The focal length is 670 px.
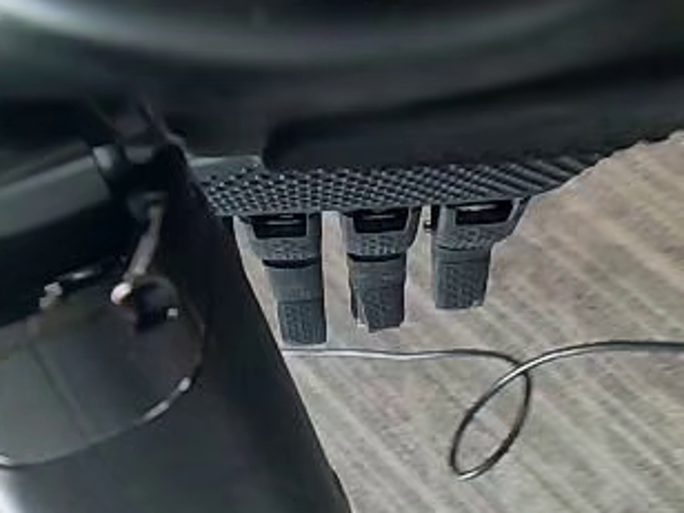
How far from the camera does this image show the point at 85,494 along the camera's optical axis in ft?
0.213

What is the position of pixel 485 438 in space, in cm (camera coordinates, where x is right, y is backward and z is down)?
(13.4, -61.9, 17.1)

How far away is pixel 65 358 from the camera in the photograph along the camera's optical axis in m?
0.060

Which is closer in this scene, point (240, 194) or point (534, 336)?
point (240, 194)

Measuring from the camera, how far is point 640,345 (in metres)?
0.563

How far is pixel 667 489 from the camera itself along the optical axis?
0.544m

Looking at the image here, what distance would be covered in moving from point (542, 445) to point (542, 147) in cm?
57.5

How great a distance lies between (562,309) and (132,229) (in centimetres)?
57.2

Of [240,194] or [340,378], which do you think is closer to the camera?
[240,194]

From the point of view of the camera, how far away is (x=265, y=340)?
7.7cm

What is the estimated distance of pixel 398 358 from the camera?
0.664 m

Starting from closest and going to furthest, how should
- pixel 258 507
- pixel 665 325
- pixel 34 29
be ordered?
pixel 34 29 < pixel 258 507 < pixel 665 325

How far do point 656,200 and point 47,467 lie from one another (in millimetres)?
578

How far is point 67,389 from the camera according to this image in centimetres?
6.1

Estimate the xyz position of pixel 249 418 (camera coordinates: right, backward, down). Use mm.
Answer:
(-10, -72, 18)

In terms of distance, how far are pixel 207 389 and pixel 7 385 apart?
1.9cm

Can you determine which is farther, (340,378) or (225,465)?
(340,378)

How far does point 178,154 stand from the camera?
6.6 centimetres

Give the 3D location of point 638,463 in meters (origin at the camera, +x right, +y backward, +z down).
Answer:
(0.246, -0.555, 0.172)

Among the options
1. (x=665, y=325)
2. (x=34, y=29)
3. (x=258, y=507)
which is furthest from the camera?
(x=665, y=325)

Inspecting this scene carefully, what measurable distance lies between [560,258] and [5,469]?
57.8 centimetres

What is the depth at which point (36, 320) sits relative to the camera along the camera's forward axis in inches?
2.34

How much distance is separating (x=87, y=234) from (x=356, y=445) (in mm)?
655
